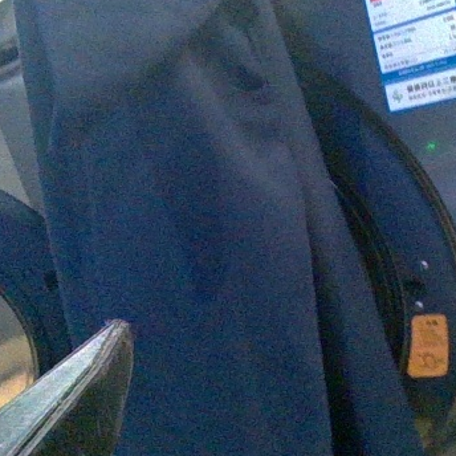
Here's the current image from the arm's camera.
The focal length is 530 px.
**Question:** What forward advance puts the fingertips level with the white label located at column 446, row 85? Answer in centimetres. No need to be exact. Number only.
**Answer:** 28

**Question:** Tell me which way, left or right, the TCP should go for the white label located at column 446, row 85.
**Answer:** right

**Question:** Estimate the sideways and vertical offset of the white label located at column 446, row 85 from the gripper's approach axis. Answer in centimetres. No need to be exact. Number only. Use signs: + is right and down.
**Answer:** [10, 4]

